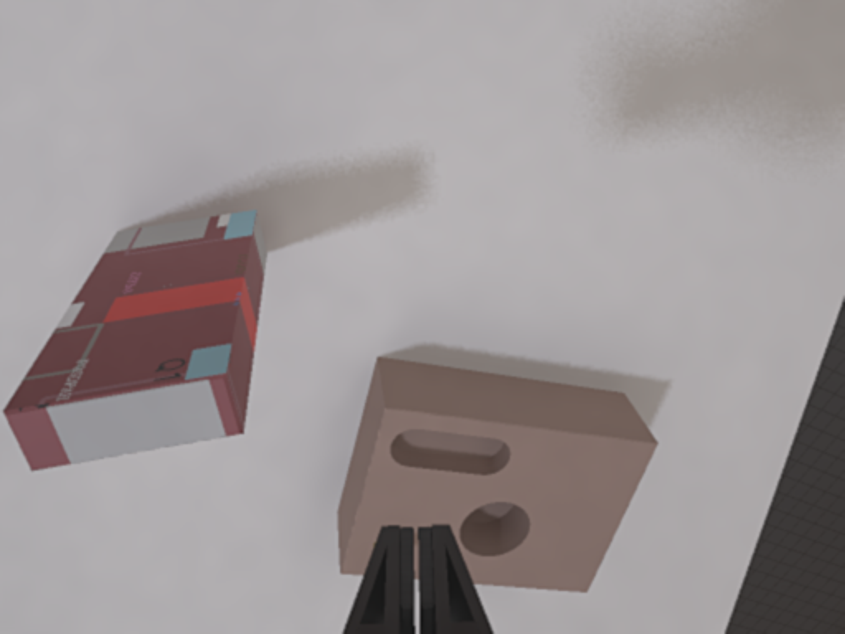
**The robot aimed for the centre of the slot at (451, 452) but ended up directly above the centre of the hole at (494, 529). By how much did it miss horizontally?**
4.6 cm.

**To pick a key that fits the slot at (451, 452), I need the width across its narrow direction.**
1.8 cm.

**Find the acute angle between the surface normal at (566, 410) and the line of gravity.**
90°.

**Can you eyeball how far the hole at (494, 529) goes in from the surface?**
2.0 cm.

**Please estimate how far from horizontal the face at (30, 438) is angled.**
1°.

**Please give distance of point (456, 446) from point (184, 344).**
14.0 cm.

